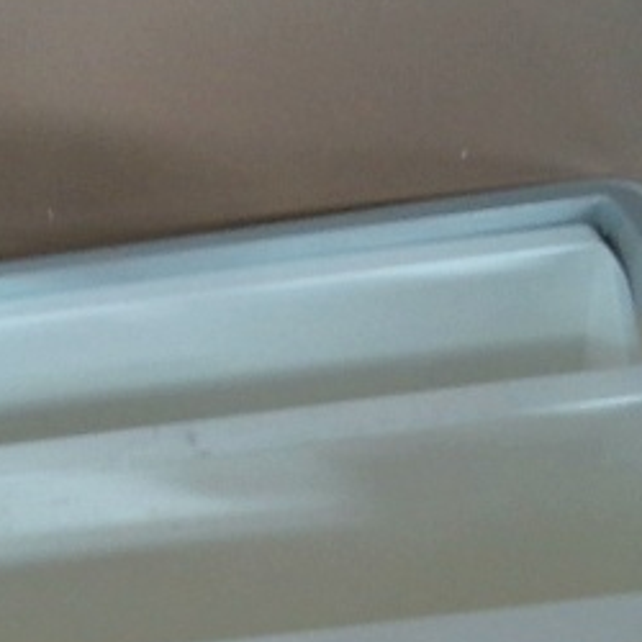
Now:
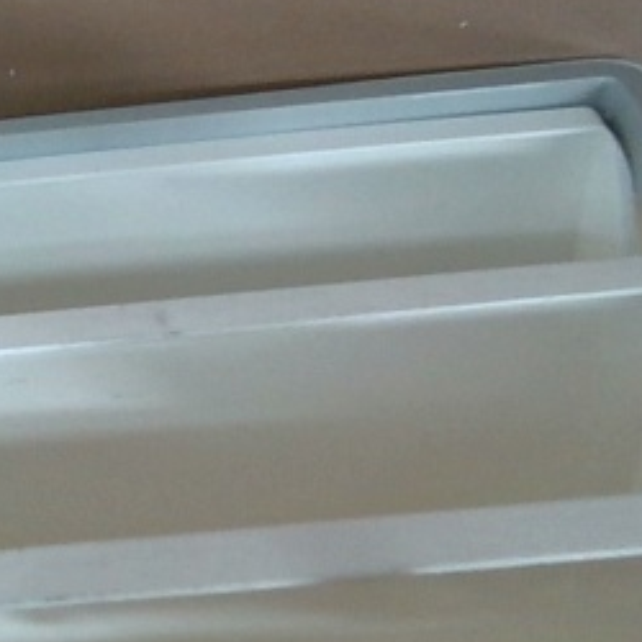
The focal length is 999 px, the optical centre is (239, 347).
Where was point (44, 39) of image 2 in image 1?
[80, 183]
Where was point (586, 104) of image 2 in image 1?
[584, 222]
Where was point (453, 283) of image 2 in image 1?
[463, 397]
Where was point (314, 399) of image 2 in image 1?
[338, 510]
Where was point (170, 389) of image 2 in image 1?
[202, 504]
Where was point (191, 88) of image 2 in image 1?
[215, 221]
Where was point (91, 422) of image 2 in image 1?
[129, 537]
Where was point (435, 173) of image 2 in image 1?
[445, 291]
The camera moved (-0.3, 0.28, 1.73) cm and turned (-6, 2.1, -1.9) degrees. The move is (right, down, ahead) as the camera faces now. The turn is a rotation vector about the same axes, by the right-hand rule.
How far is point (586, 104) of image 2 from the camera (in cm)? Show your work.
Same point in image 1: (584, 222)
Lens distortion: small
Corrected for the turn = (584, 222) rotated by (6, -2.1, 1.9) degrees = (555, 127)
Parallax in x = 555 − 586 = -31 px
Pixels from centre = 555 − 239 = 316 px
Depth = (focal length × move right − pixels from centre × move ahead) ÷ parallax = (999 × (-0.3) − 316 × 1.73) ÷ (-31) = (-299.7 − 546.68) ÷ (-31) = -846.38 ÷ (-31) = 27.3 cm
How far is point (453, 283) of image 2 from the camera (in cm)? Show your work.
Same point in image 1: (463, 397)
Lens distortion: small
Corrected for the turn = (463, 397) rotated by (6, -2.1, 1.9) degrees = (425, 299)
Parallax in x = 425 − 453 = -28 px
Pixels from centre = 425 − 239 = 186 px
Depth = (focal length × move right − pixels from centre × move ahead) ÷ parallax = (999 × (-0.3) − 186 × 1.73) ÷ (-28) = (-299.7 − 321.78) ÷ (-28) = -621.48 ÷ (-28) = 22.2 cm
